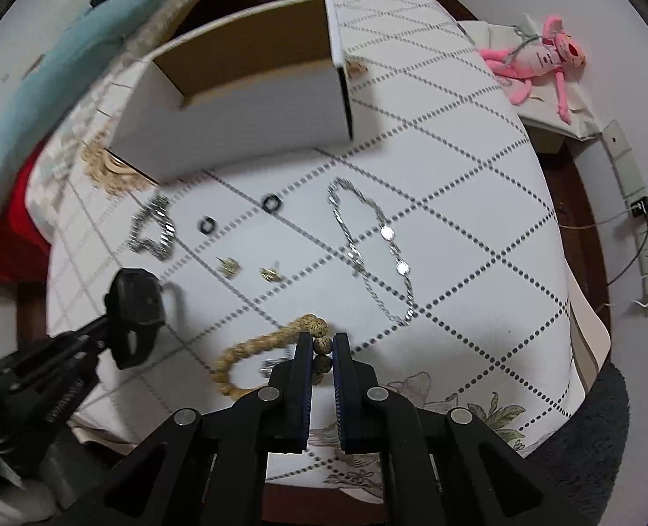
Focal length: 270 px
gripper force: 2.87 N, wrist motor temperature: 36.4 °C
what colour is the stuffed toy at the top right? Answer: it's pink.
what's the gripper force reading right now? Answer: 2.87 N
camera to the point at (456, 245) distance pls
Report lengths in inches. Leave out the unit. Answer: 6.2
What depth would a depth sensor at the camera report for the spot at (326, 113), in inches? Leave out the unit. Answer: 6.0
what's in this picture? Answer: a black gripper is reaching over a table with a patterned white cover, where bracelets, other small jewelry and an open box are laid out.
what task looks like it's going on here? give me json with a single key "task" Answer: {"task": "picking up a beaded bracelet from the table"}
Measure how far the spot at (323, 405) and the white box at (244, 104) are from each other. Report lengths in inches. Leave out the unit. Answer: 7.4
